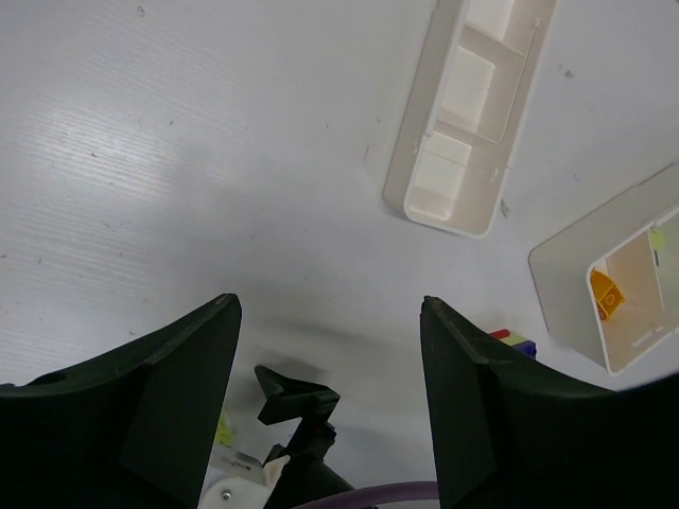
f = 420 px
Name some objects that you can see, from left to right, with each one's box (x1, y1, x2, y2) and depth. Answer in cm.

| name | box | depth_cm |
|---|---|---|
| white plastic compartment tray | [383, 0, 556, 238] | 42.8 |
| white plastic compartment tray | [529, 163, 679, 374] | 47.9 |
| yellow-green object | [590, 270, 625, 321] | 49.4 |
| yellow-green object | [649, 228, 666, 252] | 52.4 |

